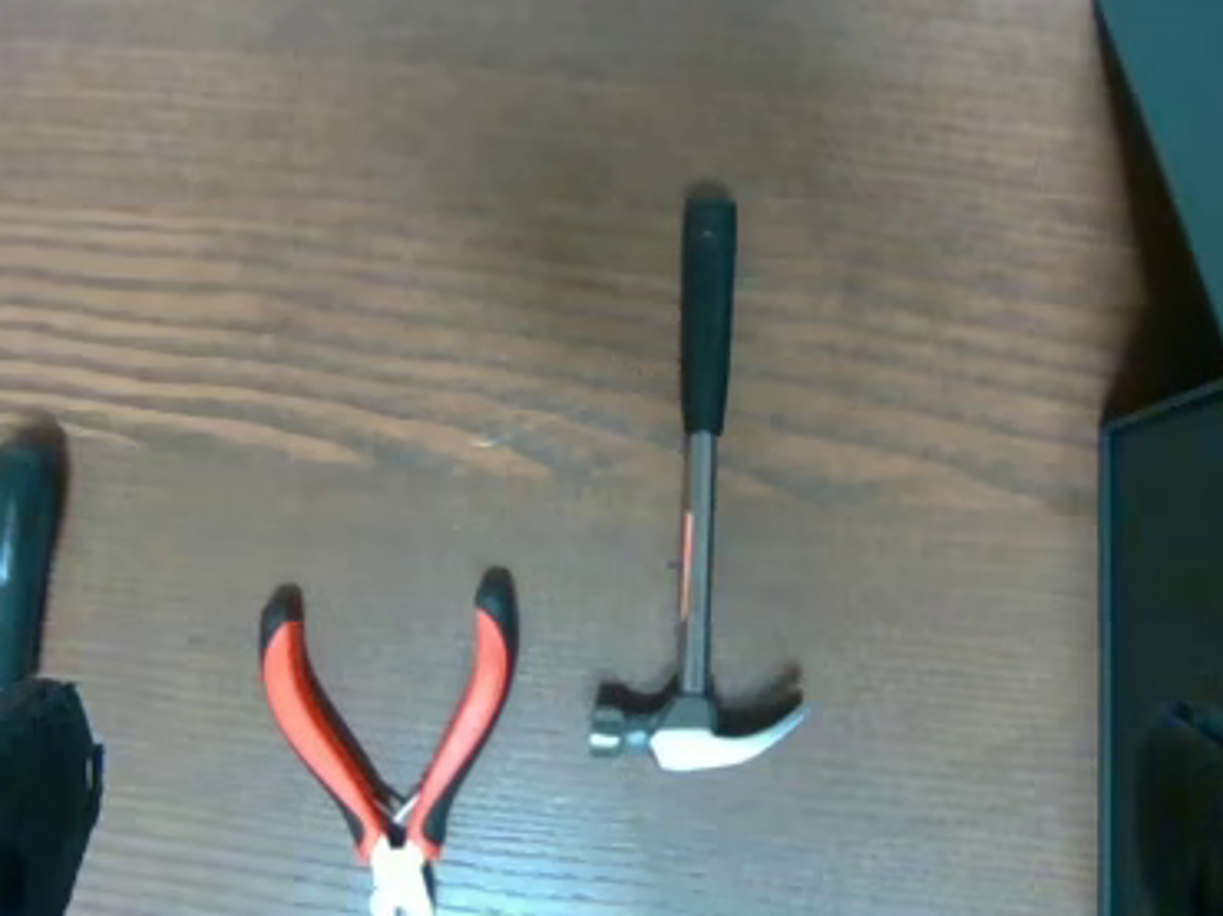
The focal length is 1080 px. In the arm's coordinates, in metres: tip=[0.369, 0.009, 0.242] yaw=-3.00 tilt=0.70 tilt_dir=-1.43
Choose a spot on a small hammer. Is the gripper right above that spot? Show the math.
Small hammer: at (666, 722)
Going straight down, the gripper lands at: (605, 667)
Offset right in the picture ≈ 0.019 m
Offset up in the picture ≈ -0.015 m
Picture right, in the arm's axes = (cos(yaw), sin(yaw)) = (cos(-3.00), sin(-3.00)) = (-0.990, -0.141)
Picture up, in the arm's axes = (-sin(yaw), cos(yaw)) = (0.141, -0.990)
Move = offset right * picture right + offset up * picture up = 0.019 * (-0.990, -0.141) + (-0.015) * (0.141, -0.990) = (-0.021, 0.012) m
Goal = tip + move = (0.369, 0.009) + (-0.021, 0.012) = (0.348, 0.021) m
Distance to move = sqrt((-0.021)^2 + 0.012^2) = 0.024 m
Lined up (within 0.02 m)? 0.024 >= 0.02, so no
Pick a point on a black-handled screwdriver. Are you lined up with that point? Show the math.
Black-handled screwdriver: at (28, 464)
Going straight down, the gripper lands at: (605, 667)
Offset right in the picture ≈ -0.181 m
Offset up in the picture ≈ 0.059 m
Picture right, in the arm's axes = (cos(yaw), sin(yaw)) = (cos(-3.00), sin(-3.00)) = (-0.990, -0.141)
Picture up, in the arm's axes = (-sin(yaw), cos(yaw)) = (0.141, -0.990)
Move = offset right * picture right + offset up * picture up = -0.181 * (-0.990, -0.141) + 0.059 * (0.141, -0.990) = (0.188, -0.033) m
Goal = tip + move = (0.369, 0.009) + (0.188, -0.033) = (0.557, -0.024) m
Distance to move = sqrt(0.188^2 + (-0.033)^2) = 0.191 m
Lined up (within 0.02 m)? 0.191 >= 0.02, so no
